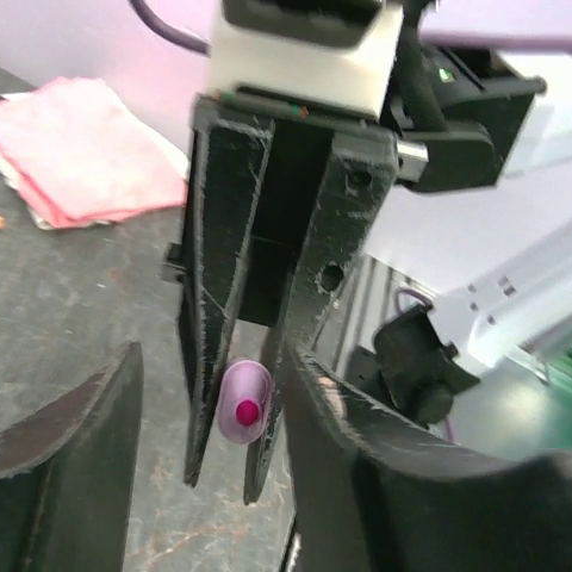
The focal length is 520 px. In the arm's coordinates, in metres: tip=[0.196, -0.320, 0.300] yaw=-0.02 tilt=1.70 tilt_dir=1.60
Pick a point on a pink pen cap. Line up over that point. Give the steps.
Pink pen cap: at (243, 399)
Spot straight below the gripper: below the picture
Error right in the picture ≈ 0.010 m
Error up in the picture ≈ -0.013 m (as if seen from straight overhead; perspective puts the point's pixel above the landing spot)
Picture right, in the arm's axes = (cos(yaw), sin(yaw)) = (cos(-0.02), sin(-0.02)) = (1.000, -0.020)
Picture up, in the arm's axes = (-sin(yaw), cos(yaw)) = (0.020, 1.000)
Move = error right · picture right + error up · picture up = 0.010 · (1.000, -0.020) + (-0.013) · (0.020, 1.000) = (0.010, -0.013) m
Goal = tip + move = (0.196, -0.320) + (0.010, -0.013) = (0.206, -0.333) m
Length of the move = √(0.010² + (-0.013)²) = 0.016 m
Lined up to begin with (within 0.02 m)? 0.016 < 0.02, so yes
